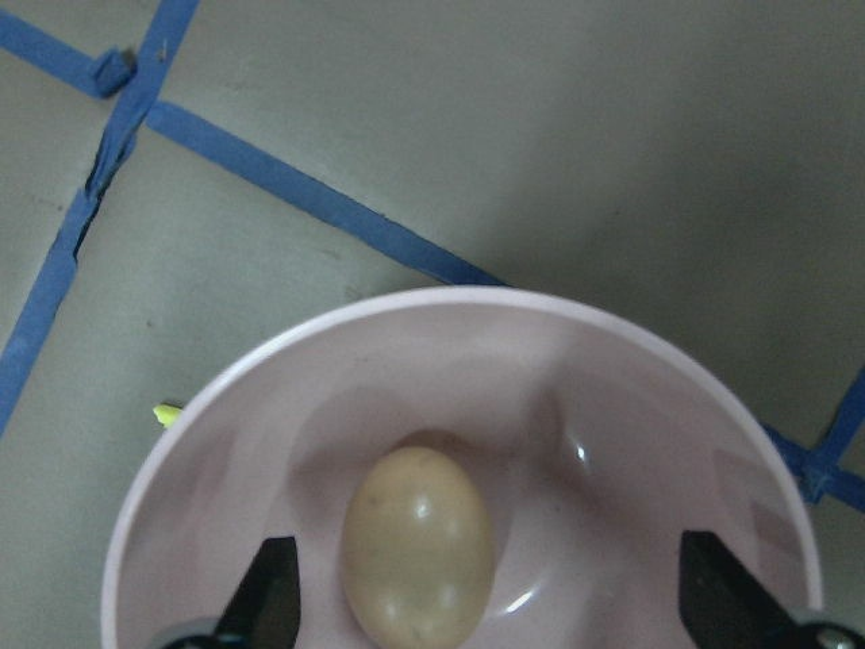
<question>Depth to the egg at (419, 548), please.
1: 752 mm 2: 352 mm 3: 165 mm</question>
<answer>3: 165 mm</answer>
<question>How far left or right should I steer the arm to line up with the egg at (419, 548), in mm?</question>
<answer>17 mm to the left.</answer>
